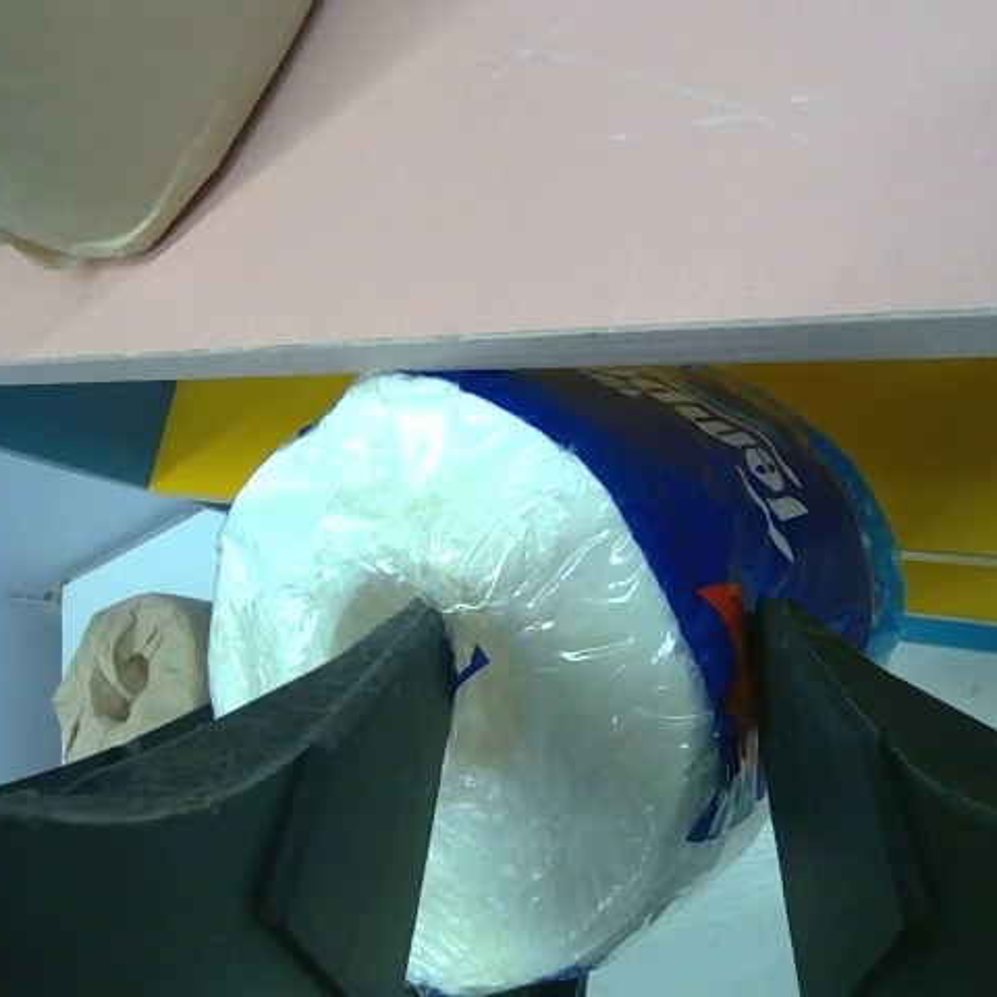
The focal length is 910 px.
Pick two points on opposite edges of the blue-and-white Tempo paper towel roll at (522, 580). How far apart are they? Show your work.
Actual span ≈ 9.1 cm
Edges: (367, 379), (735, 856)
Span in pixels = √((735 − 367)² + (856 − 379)²) = 602 px
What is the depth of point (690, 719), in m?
0.12
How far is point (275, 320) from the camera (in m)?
0.15
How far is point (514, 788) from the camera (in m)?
0.13
